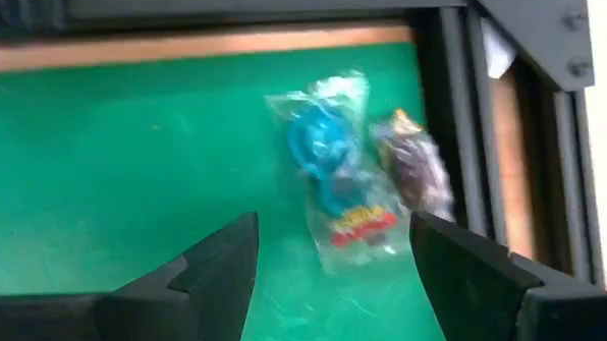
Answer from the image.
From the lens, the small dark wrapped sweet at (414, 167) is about 13 cm away.
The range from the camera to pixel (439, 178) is 14 cm.
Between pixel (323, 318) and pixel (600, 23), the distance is 20 cm.
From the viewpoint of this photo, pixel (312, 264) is 13 cm away.
